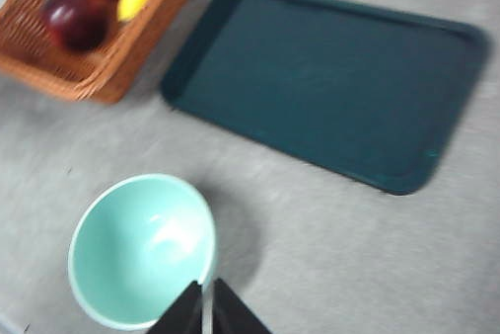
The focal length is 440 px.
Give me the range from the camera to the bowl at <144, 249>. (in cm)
39.3 centimetres

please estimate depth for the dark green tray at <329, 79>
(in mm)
398 millimetres

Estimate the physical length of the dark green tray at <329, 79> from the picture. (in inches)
10.6 inches

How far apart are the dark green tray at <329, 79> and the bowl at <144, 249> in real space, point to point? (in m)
0.224 metres

